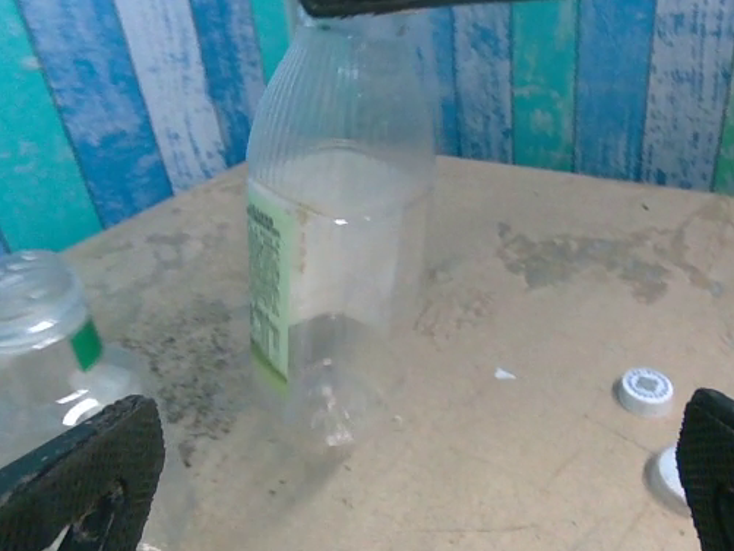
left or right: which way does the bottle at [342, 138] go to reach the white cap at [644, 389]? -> right
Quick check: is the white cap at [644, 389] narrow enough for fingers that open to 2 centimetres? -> nope
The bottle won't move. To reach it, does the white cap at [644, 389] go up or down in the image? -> up
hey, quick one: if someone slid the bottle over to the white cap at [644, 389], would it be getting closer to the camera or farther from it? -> farther
